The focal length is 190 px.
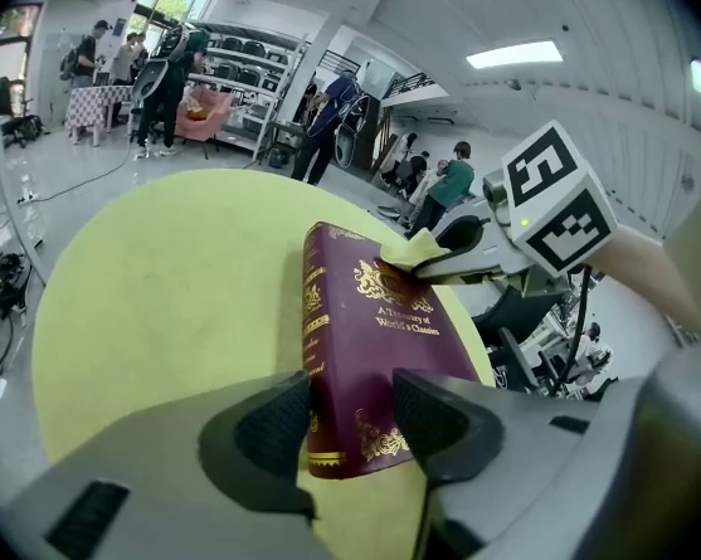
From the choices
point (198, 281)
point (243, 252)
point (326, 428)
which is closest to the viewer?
point (326, 428)

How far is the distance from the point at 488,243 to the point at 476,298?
10.372 feet

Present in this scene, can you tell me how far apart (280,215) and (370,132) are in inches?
255.01

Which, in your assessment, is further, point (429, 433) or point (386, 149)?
point (386, 149)

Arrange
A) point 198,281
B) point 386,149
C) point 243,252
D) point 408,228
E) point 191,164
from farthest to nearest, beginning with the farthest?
point 386,149 > point 408,228 > point 191,164 > point 243,252 > point 198,281

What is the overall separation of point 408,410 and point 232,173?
1.312 feet

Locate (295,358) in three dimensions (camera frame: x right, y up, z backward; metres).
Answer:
(-0.042, -0.059, -0.134)

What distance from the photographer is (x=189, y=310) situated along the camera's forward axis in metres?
0.113

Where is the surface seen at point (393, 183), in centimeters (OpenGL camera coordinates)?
(110.2, 249.4, -447.8)

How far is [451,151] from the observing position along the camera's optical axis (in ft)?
11.544

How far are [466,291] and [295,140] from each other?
355.5 cm

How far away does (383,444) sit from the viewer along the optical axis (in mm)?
90

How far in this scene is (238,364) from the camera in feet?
0.361

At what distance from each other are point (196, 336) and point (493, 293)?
15.193 feet

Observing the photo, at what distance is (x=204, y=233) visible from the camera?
0.165 metres

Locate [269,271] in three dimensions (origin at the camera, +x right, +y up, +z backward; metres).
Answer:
(-0.080, 0.009, -0.180)

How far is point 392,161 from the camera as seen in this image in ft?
15.171

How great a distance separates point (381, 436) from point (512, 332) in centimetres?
97.4

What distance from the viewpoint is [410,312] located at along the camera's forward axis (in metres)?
0.170

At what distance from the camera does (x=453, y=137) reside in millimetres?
3454

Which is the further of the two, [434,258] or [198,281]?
[434,258]

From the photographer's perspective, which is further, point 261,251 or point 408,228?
point 408,228

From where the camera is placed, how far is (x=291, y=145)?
2.511m
